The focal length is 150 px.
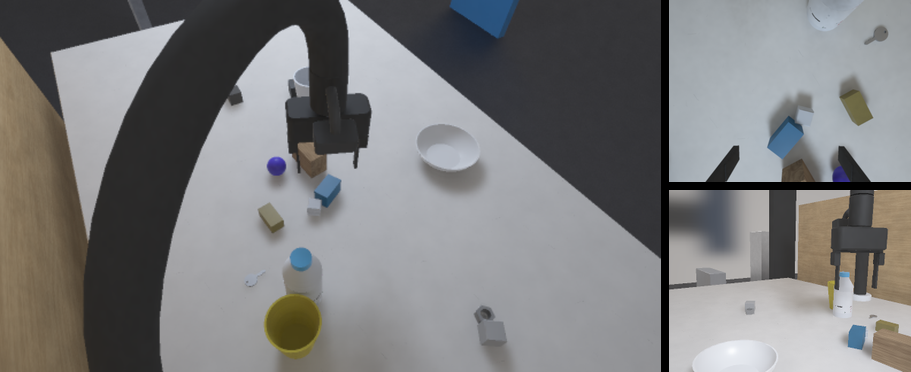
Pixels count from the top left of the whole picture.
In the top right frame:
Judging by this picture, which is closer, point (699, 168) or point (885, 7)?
point (885, 7)

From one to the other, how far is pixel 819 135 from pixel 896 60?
0.176m

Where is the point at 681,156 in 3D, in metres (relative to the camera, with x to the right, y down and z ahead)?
(-0.188, 0.114, 0.269)

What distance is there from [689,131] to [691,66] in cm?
11.1

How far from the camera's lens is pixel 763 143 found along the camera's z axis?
267mm

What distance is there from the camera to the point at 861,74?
25.3 cm

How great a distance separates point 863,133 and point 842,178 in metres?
0.081

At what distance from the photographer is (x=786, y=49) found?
248mm

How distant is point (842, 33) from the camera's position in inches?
9.66

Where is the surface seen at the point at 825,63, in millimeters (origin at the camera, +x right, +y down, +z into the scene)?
(57, -45, 251)

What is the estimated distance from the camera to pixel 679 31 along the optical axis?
0.244 metres

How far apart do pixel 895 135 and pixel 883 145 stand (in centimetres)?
2.7

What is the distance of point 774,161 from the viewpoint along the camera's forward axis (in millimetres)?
271

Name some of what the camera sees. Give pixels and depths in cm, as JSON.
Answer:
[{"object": "cube", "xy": [804, 115], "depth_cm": 23.6}, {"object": "key", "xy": [878, 35], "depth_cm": 24.3}, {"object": "block", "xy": [785, 137], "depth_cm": 22.9}, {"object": "ball", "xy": [839, 175], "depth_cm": 24.3}]

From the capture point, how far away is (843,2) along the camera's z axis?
0.487 ft

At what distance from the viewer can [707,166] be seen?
0.890 ft
